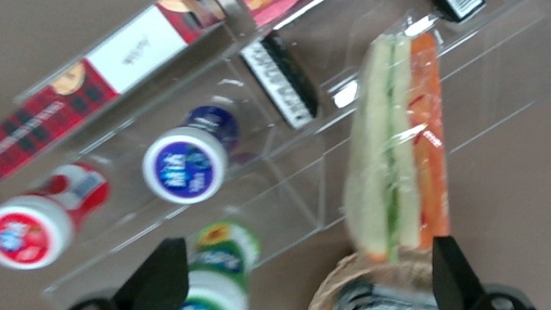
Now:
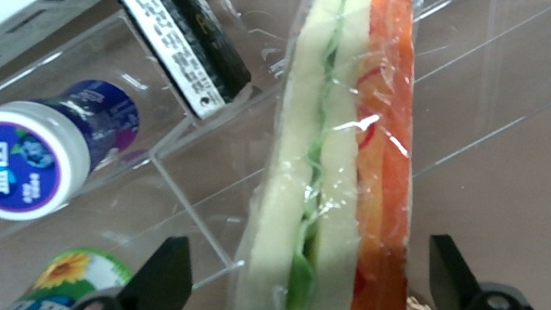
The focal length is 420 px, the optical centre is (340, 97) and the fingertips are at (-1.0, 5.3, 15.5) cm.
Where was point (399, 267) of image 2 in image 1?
[442, 210]
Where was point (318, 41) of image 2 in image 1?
[381, 82]
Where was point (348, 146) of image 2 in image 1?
[408, 144]
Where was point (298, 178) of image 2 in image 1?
[383, 164]
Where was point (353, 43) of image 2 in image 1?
[403, 82]
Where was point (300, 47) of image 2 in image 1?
[371, 86]
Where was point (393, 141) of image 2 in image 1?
[433, 139]
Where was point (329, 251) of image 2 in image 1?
[405, 203]
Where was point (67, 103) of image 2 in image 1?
[198, 124]
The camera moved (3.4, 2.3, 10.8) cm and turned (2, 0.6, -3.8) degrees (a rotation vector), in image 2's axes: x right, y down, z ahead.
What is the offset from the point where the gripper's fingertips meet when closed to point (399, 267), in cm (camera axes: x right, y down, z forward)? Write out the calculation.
In image 1: (442, 210)
Lens distortion: small
Without the rotation = (442, 210) rotated by (-2, -0.6, 3.8) degrees = (430, 232)
Shift in y = 232 - 267 = -35 px
Pixels from centre = 232 - 97 = 135 px
Depth = (focal length * move down - pixels from centre * move ahead) / shift = (420 * 2.3 - 135 * 10.8) / (-35) = (966 - 1458) / (-35) = -492 / (-35) = 14.1 cm
Right of the camera = (x - centre x) * depth / focal length = (399 - 340) * 14.1 / 420 = 2.0 cm
Down from the camera = (y - centre y) * depth / focal length = (267 - 97) * 14.1 / 420 = 5.7 cm
Offset = (right, down, depth) - fingertips = (2.0, 5.7, 14.1) - (-1.0, 5.3, 15.5) = (3.0, 0.4, -1.4) cm
Is that point where the fingertips would close? maybe
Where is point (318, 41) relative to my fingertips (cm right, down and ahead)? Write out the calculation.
In image 1: (381, 82)
Lens distortion: small
Without the rotation = (381, 82) rotated by (-2, -0.6, 3.8) degrees = (377, 99)
Shift in x = 377 - 318 = 59 px
Pixels from centre = 377 - 340 = 37 px
Depth = (focal length * move right - pixels from centre * move ahead) / shift = (420 * 3.4 - 37 * 10.8) / 59 = (1428 - 399.6) / 59 = 1028.4 / 59 = 17.4 cm
Right of the camera = (x - centre x) * depth / focal length = (318 - 340) * 17.4 / 420 = -0.9 cm
Down from the camera = (y - centre y) * depth / focal length = (41 - 97) * 17.4 / 420 = -2.3 cm
Offset = (right, down, depth) - fingertips = (-0.9, -2.3, 17.4) - (-1.0, 5.3, 15.5) = (0.1, -7.6, 1.9) cm
Is that point where the fingertips would close? no
